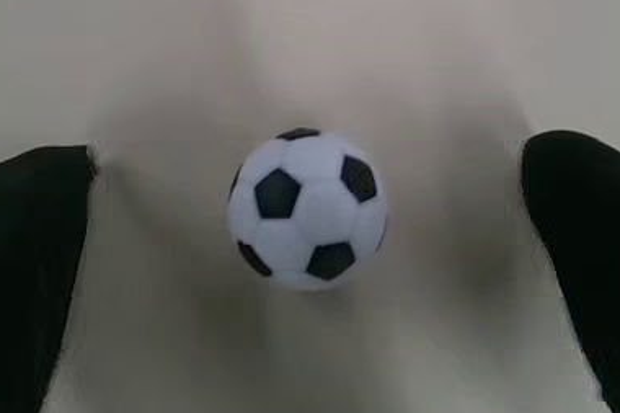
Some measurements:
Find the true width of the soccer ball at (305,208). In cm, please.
2.1
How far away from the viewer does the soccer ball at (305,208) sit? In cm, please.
8.1
